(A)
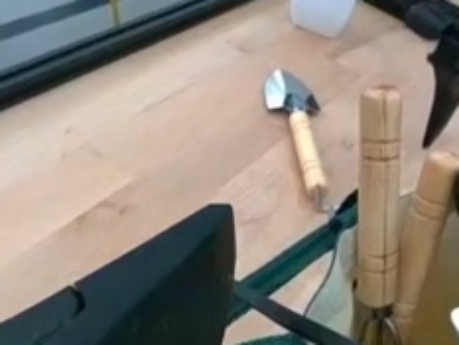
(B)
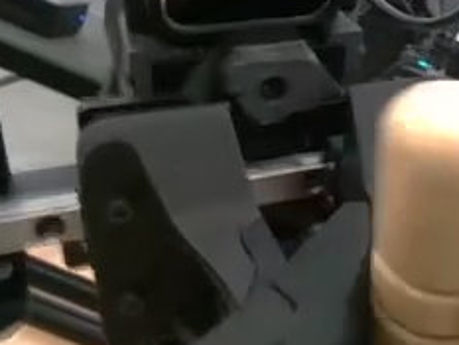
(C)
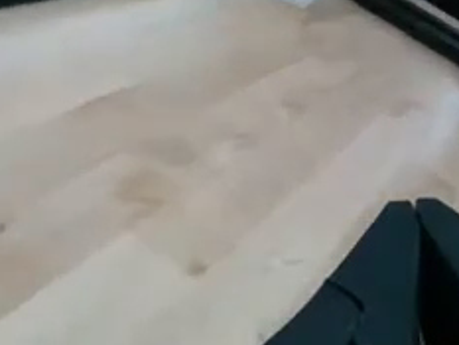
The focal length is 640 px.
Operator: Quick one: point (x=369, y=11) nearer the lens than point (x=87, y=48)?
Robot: no
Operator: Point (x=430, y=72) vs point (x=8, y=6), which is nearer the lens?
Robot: Pretty sure it's point (x=8, y=6).
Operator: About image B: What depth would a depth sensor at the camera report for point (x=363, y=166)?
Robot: The camera is 15.4 cm from point (x=363, y=166).
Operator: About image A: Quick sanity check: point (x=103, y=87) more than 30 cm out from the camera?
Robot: yes
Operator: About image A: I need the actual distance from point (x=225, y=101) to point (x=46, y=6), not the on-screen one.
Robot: Straight line: 184.2 cm.
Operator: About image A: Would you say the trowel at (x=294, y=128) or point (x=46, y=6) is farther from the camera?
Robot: The more distant is point (x=46, y=6).
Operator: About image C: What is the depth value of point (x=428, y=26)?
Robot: I'd say 77.2 cm.
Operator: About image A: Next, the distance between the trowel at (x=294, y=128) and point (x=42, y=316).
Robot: Approximately 45.7 cm.
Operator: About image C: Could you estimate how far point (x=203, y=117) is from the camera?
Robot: About 47.7 cm from the camera.
